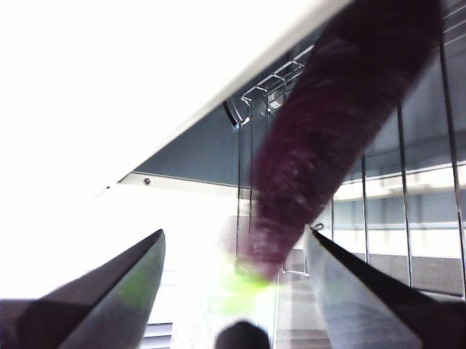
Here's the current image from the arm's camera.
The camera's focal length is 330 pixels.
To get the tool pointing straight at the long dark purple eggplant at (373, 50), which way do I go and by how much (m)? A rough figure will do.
0.05 m to the right / 0.07 m up
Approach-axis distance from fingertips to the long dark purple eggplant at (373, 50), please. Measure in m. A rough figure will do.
0.02 m
